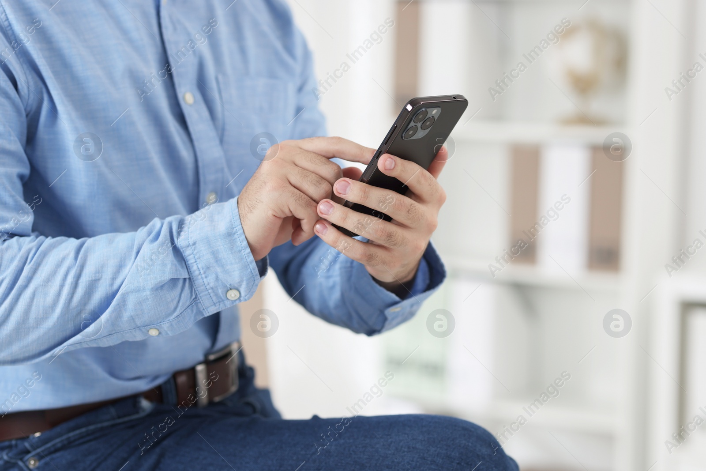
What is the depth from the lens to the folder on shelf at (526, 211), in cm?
279.6
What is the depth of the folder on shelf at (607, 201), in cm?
261.5
